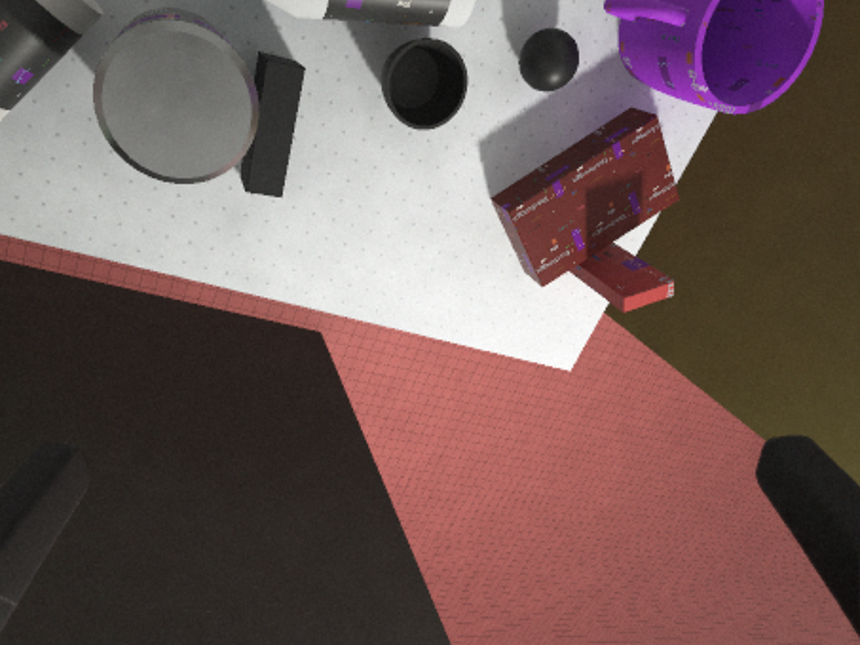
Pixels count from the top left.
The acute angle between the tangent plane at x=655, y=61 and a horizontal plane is 87 deg.
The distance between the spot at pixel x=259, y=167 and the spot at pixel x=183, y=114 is 0.093 m.
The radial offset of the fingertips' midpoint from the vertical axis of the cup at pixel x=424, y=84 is 0.118 m.
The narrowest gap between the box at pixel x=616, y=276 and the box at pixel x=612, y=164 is 0.010 m.
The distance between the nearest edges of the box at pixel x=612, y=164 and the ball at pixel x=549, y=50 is 0.055 m.
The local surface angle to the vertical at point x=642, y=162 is 90 deg.
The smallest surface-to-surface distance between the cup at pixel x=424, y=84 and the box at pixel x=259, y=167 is 0.050 m.
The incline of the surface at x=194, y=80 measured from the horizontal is 0 deg.
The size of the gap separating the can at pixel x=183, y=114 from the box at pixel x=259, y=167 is 0.008 m.
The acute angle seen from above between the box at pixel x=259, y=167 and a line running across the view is 74 deg.
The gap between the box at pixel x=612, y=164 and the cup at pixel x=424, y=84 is 0.086 m.
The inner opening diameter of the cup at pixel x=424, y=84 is 0.049 m.
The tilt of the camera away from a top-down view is 35 deg.
